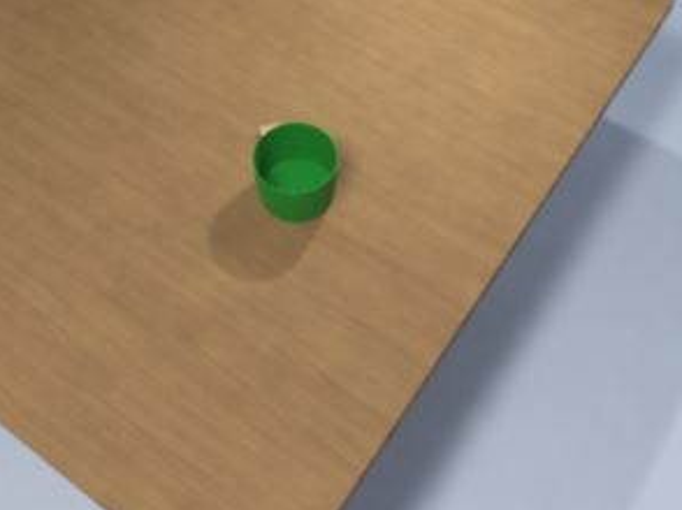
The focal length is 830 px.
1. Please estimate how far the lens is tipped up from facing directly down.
27°
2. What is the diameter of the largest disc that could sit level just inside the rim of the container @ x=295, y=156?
104 mm
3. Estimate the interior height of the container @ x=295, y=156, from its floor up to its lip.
76 mm
